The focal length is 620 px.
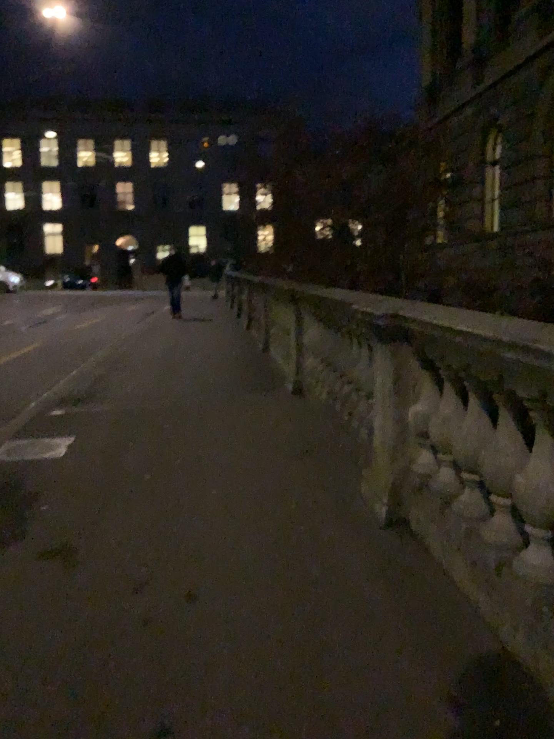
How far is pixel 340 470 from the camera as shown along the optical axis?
12.6 feet

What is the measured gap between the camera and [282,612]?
2.31 m

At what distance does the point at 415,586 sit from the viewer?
244cm

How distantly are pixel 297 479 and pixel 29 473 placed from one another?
178 cm

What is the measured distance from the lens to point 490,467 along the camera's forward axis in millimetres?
2252

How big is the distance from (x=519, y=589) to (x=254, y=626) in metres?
0.92

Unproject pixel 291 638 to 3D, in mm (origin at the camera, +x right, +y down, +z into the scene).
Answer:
(54, 960, 2148)

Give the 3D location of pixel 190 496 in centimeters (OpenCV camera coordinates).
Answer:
(-49, 77, 354)

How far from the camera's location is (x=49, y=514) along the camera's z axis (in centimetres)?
338

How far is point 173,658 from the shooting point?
2070 mm

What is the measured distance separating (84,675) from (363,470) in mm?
1908

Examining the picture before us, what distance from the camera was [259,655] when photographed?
6.78ft

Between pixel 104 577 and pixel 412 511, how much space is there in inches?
56.2

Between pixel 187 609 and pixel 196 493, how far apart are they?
4.05 feet

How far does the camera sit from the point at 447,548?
8.17ft

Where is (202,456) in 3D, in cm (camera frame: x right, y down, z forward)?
(-51, 65, 426)

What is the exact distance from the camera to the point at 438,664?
1.97 metres
